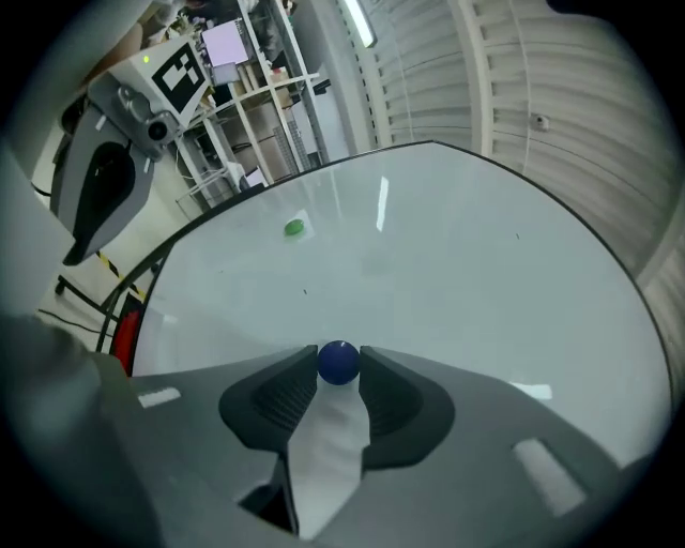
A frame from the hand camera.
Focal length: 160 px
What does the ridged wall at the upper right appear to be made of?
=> Corrugated metal
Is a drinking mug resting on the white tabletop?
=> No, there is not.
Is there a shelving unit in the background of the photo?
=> Yes, there is.
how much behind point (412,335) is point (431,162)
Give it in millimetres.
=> 190
